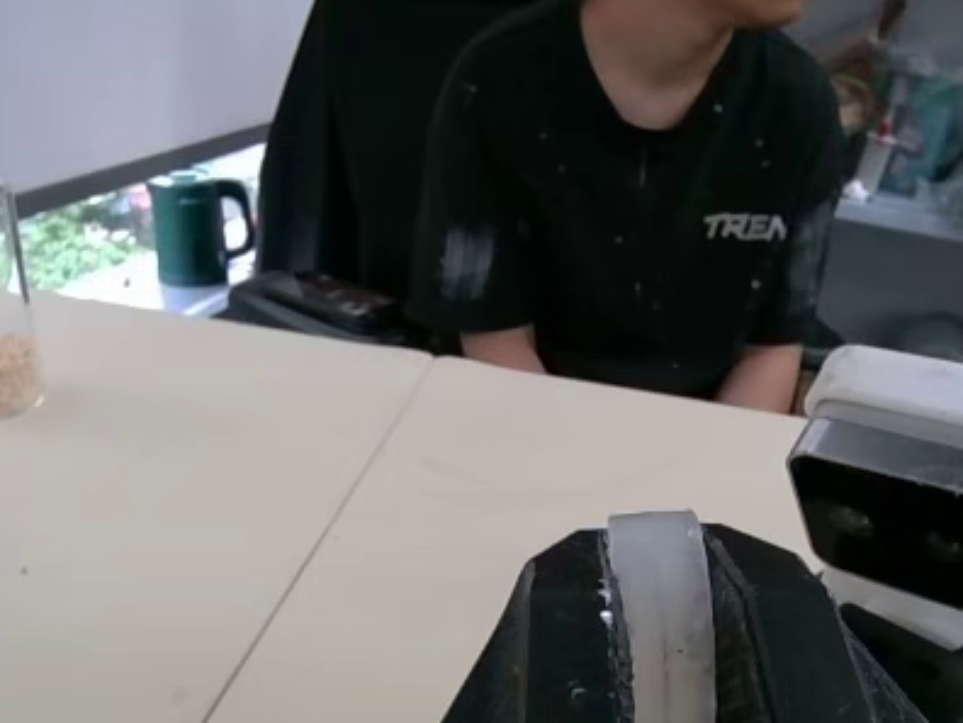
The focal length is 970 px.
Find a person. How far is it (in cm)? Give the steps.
Location: (631, 191)
Opposite edges: (441, 96), (849, 163)
Apparent size = sqrt((849 - 441)^2 + (163 - 96)^2) = 413 px
True size: about 41.0 cm
Distance from the camera = focal length * true size / apparent size = 970 * 41.0 / 413 = 96.3 cm
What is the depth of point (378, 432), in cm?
57.1
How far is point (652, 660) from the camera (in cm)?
8.9
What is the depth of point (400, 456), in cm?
54.8
